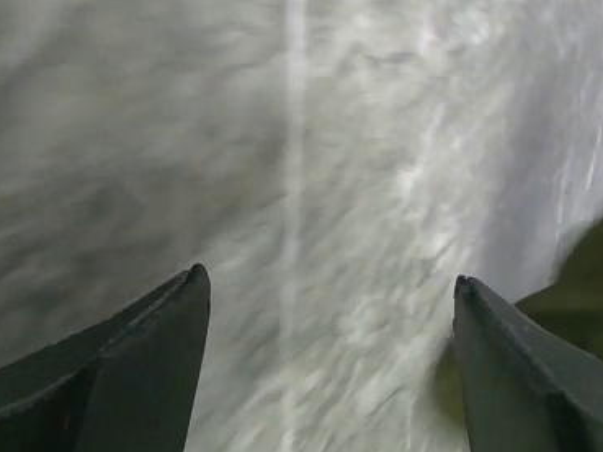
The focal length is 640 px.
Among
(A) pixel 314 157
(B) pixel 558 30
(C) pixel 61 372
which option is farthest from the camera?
(B) pixel 558 30

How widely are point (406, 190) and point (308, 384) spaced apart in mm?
82

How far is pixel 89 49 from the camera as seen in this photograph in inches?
5.70

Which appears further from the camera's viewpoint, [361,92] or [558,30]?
[558,30]

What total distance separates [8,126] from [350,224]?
0.395 ft

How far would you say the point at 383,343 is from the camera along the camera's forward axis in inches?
10.09

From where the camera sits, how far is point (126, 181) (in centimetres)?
15.9

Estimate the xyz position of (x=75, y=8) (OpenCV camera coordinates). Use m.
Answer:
(-0.048, -0.047, 0.141)

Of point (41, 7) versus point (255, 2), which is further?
point (255, 2)

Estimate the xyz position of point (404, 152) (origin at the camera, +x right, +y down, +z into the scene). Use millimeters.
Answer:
(39, -28, 241)

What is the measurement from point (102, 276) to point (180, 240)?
23 millimetres

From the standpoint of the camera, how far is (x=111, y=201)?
157mm

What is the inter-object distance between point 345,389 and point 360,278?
0.04 m

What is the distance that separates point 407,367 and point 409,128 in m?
0.10

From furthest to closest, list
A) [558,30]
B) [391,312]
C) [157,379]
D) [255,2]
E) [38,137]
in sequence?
[558,30] → [391,312] → [255,2] → [38,137] → [157,379]

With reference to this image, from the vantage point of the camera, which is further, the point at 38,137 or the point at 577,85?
the point at 577,85

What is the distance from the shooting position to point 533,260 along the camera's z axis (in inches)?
13.97

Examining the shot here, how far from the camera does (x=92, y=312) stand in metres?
0.16

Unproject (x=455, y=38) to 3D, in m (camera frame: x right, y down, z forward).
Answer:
(0.062, -0.076, 0.251)

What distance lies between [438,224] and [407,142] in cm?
4.6

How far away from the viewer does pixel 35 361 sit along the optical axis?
9.5cm

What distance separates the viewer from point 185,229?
0.572ft

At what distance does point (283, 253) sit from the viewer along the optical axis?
0.670ft
